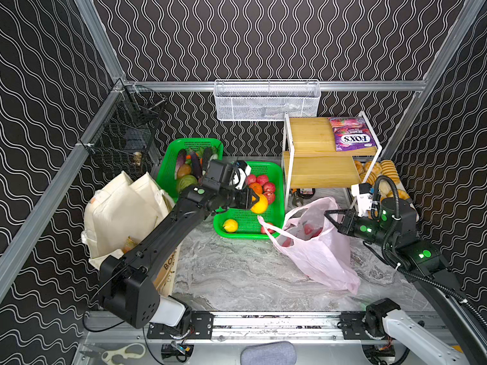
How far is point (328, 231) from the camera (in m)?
0.670
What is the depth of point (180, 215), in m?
0.515
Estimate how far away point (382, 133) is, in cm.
115.2
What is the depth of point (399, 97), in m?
1.006
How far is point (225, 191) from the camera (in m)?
0.660
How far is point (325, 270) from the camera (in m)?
0.710
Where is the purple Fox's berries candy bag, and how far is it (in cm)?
(350, 133), 79.8 cm
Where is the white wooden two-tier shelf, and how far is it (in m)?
(318, 153), 0.790 m
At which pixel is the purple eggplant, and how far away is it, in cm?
(181, 158), 117.5 cm
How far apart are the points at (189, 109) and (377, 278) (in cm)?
101.3
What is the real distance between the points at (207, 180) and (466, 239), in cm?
82.7
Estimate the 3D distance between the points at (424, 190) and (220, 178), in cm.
85.4
